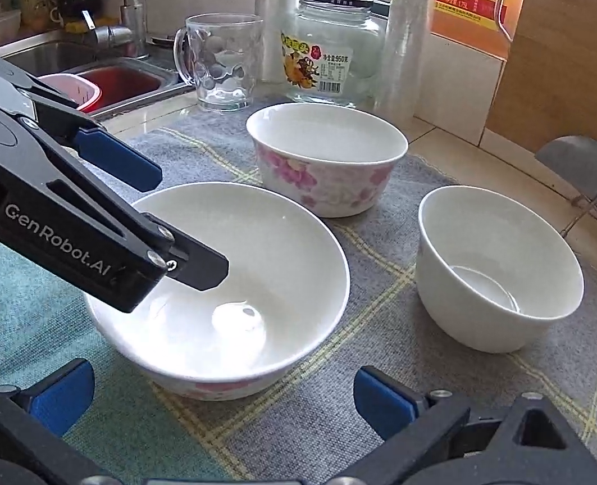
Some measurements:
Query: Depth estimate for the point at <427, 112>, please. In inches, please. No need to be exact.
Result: The point at <427, 112> lies at roughly 18 in from the camera.
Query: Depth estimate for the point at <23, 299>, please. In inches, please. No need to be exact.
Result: The point at <23, 299> lies at roughly 8 in from the camera.
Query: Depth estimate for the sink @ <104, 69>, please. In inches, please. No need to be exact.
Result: The sink @ <104, 69> lies at roughly 22 in from the camera.
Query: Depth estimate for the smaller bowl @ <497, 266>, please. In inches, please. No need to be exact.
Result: The smaller bowl @ <497, 266> lies at roughly 10 in from the camera.
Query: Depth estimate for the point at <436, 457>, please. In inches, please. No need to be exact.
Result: The point at <436, 457> lies at roughly 3 in from the camera.
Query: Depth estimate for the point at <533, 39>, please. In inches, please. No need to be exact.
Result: The point at <533, 39> lies at roughly 12 in from the camera.
